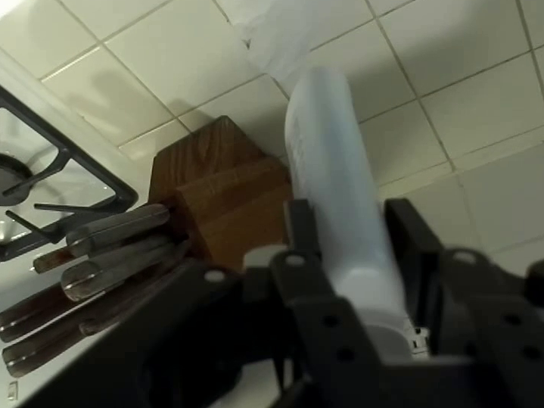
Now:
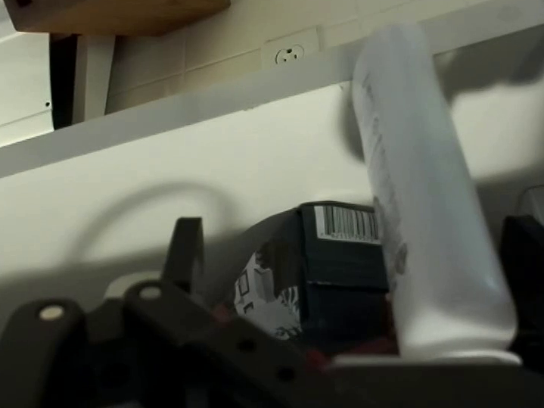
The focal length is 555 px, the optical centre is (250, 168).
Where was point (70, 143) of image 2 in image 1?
out of view
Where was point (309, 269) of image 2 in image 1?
out of view
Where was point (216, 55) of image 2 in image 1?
hidden
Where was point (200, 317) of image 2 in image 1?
on the gripper
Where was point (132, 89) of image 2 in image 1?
hidden
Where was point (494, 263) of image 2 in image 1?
on the gripper
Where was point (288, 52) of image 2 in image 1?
hidden
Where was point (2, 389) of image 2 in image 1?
on the gripper
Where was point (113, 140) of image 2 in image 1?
out of view
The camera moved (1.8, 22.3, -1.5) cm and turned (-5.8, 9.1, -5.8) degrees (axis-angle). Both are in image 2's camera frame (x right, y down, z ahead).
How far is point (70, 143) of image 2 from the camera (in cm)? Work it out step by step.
In image 1: out of view, so can't triangulate
Estimated depth ≈ 23.8 cm
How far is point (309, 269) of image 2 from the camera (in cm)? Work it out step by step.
In image 1: out of view, so can't triangulate
Estimated depth ≈ 24.5 cm
